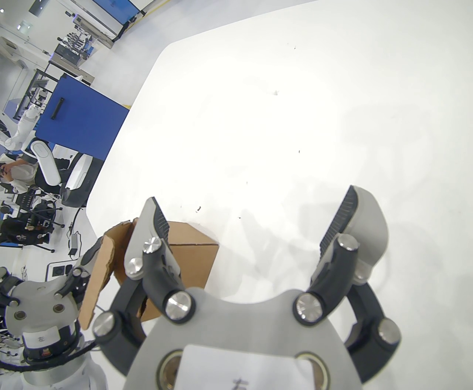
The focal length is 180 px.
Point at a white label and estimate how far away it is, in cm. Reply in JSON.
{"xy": [204, 367], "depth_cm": 4.4}
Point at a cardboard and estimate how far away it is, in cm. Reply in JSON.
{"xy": [194, 251], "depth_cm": 20.2}
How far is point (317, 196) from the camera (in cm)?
18.8
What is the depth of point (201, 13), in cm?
216.7
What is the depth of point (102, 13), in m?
3.814
